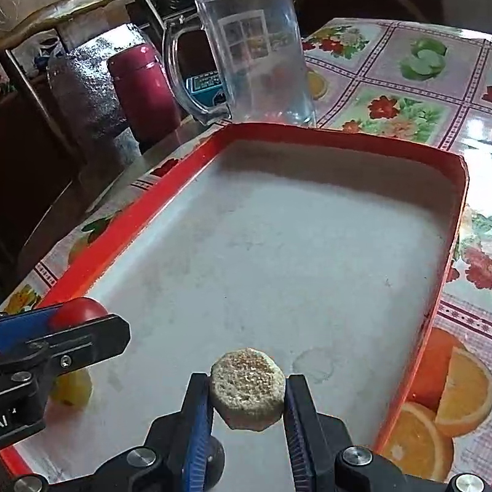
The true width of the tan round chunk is 0.9 inches.
